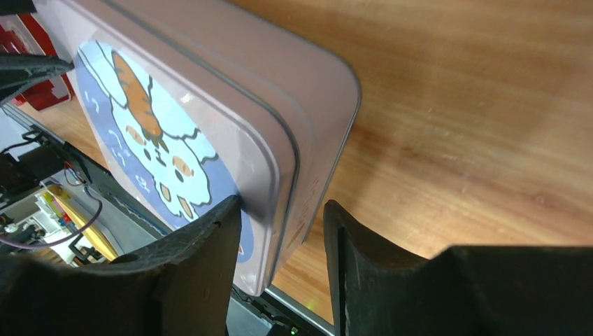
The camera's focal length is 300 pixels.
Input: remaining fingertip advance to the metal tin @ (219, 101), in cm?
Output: 1.0 cm.
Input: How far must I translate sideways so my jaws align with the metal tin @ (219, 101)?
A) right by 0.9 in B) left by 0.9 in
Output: B
